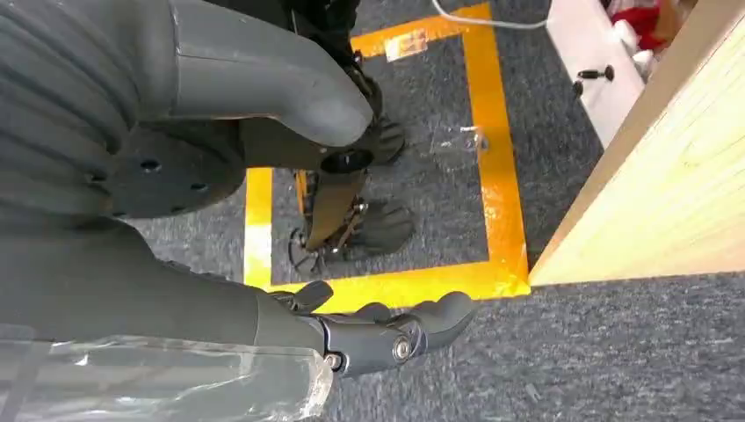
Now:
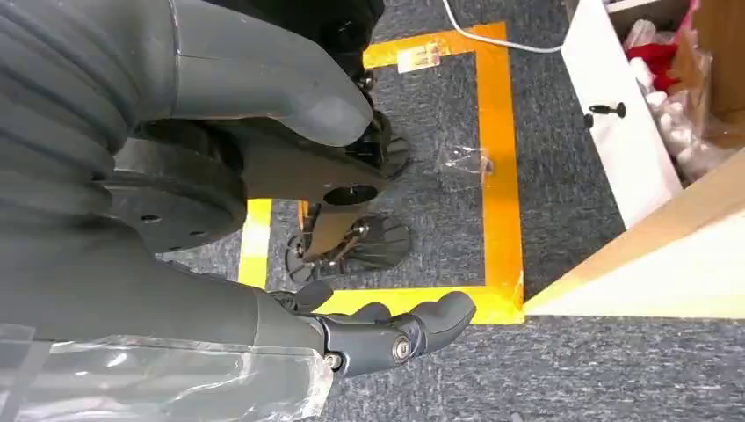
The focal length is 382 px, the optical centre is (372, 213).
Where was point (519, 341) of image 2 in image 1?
[527, 313]
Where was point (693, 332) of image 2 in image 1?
[700, 288]
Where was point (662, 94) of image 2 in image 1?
[648, 52]
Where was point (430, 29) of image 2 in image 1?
[416, 16]
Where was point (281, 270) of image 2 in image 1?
[286, 264]
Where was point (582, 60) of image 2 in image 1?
[568, 30]
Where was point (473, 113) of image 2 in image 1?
[464, 94]
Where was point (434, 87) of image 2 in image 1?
[424, 72]
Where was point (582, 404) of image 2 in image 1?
[595, 369]
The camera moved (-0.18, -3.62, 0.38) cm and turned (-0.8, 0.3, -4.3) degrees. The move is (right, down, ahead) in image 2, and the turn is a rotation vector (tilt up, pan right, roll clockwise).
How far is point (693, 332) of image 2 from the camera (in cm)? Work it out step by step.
In image 1: (700, 288)
Lens distortion: small
Corrected for the turn = (700, 288) rotated by (0.8, -0.3, 4.3) degrees = (689, 306)
Shift in y = 306 - 332 = -26 px
Pixels from centre = 306 - 213 = 93 px
Depth = (focal length * move down - pixels from centre * move ahead) / shift = (382 * (-3.62) - 93 * 0.38) / (-26) = (-1382.84 - 35.34) / (-26) = -1418.18 / (-26) = 54.5 cm
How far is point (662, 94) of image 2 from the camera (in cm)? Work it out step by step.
In image 1: (648, 52)
Lens distortion: small
Corrected for the turn = (648, 52) rotated by (0.8, -0.3, 4.3) degrees = (658, 67)
Shift in y = 67 - 94 = -27 px
Pixels from centre = 67 - 213 = -146 px
Depth = (focal length * move down - pixels from centre * move ahead) / shift = (382 * (-3.62) - (-146) * 0.38) / (-27) = (-1382.84 - (-55.48)) / (-27) = -1327.36 / (-27) = 49.2 cm
